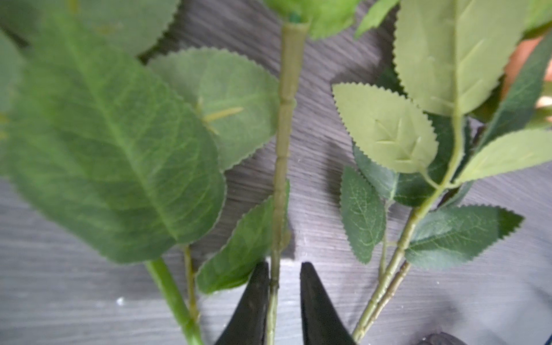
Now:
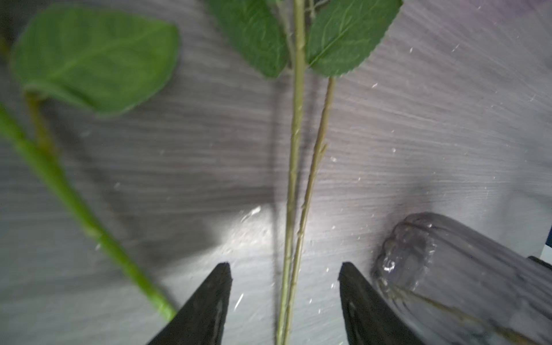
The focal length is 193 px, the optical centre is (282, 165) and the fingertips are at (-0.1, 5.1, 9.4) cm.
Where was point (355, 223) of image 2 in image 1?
[387, 341]
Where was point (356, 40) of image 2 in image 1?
[450, 250]
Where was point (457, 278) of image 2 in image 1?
out of view
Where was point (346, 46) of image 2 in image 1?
[441, 250]
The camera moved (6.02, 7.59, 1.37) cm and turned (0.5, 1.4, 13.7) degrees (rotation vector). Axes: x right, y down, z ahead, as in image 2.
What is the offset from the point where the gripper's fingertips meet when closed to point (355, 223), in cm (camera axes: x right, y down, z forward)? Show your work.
Same point in image 1: (387, 341)
Lens distortion: small, but non-square pixels can throw off triangulation
Depth ≈ 15.7 cm
Right of the camera ≈ 5.9 cm
Down from the camera ≈ 4.4 cm
From the fingertips = (right, down, depth) − fingertips = (5.9, 4.4, 15.7) − (-0.1, 5.1, 9.4) = (6.0, -0.7, 6.3) cm
Between the fingers? no
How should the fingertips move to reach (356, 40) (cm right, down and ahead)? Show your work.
Same point in image 1: (450, 250)
Lens distortion: small, but non-square pixels can throw off triangulation
Depth ≈ 8.8 cm
Right of the camera ≈ 3.3 cm
Down from the camera ≈ -5.3 cm
From the fingertips = (right, down, depth) − fingertips = (3.3, -5.3, 8.8) − (-0.1, 5.1, 9.4) = (3.4, -10.4, -0.6) cm
Between the fingers? no
